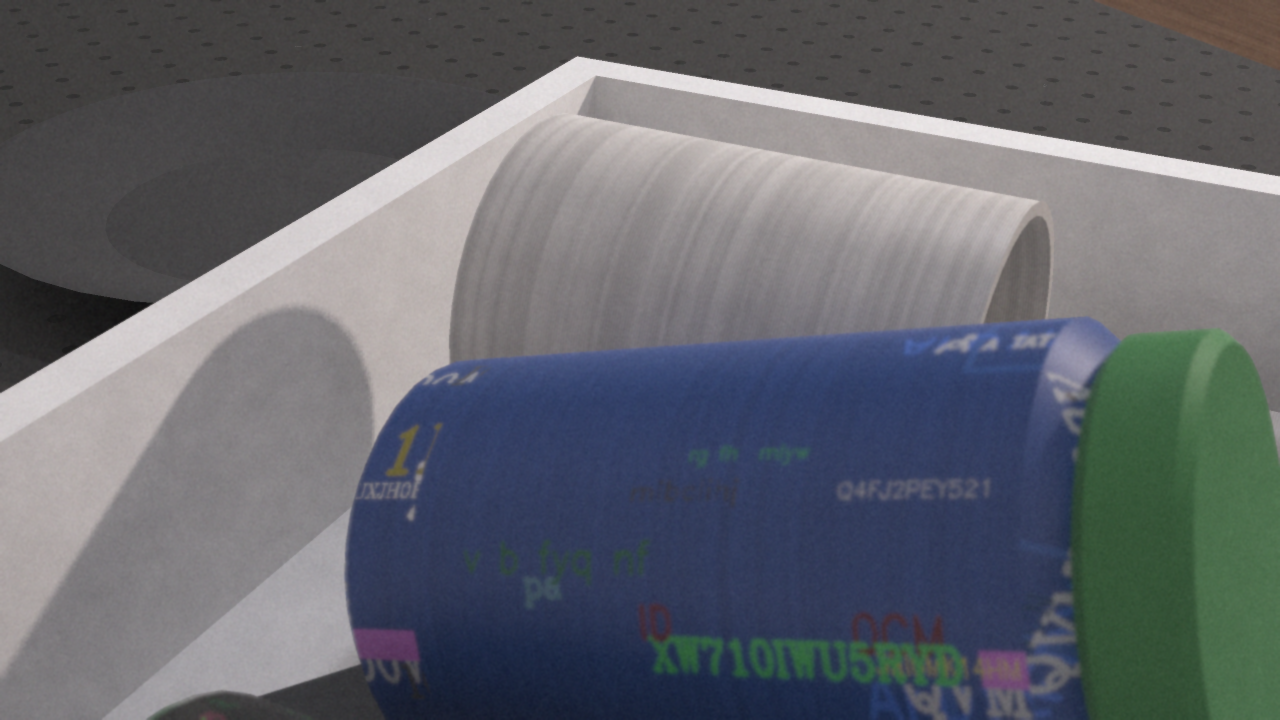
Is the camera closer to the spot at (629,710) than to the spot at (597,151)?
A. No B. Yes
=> B
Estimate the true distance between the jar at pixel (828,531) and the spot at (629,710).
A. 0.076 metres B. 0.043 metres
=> B
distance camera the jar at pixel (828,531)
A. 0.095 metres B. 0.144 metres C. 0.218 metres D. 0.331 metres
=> C
